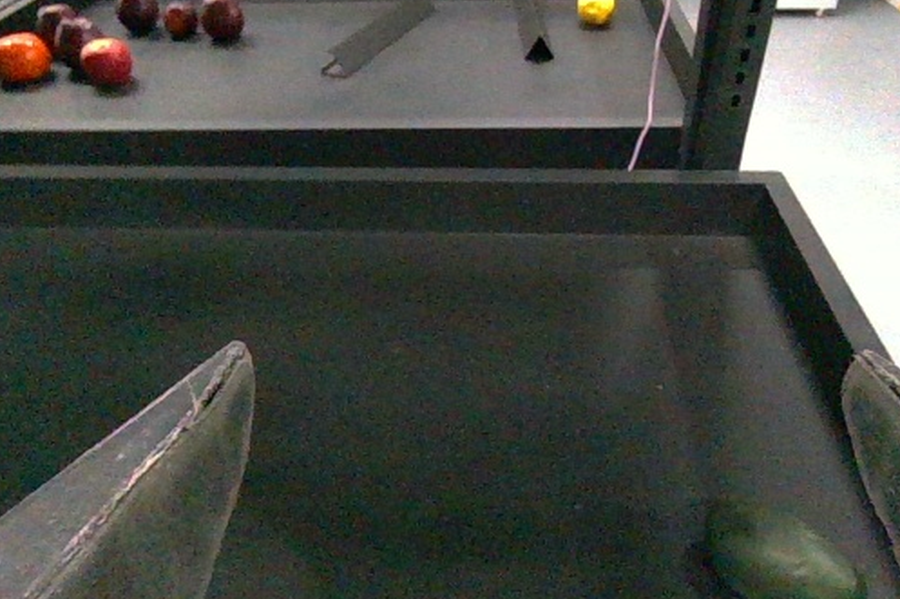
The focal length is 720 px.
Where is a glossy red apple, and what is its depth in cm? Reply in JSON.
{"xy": [109, 64], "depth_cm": 114.9}
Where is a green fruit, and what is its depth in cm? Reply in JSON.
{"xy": [768, 556], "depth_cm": 44.5}
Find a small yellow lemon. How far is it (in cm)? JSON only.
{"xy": [594, 0], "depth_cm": 132.0}
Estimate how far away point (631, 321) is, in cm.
69.7
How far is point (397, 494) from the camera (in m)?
0.54
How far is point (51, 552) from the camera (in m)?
0.06
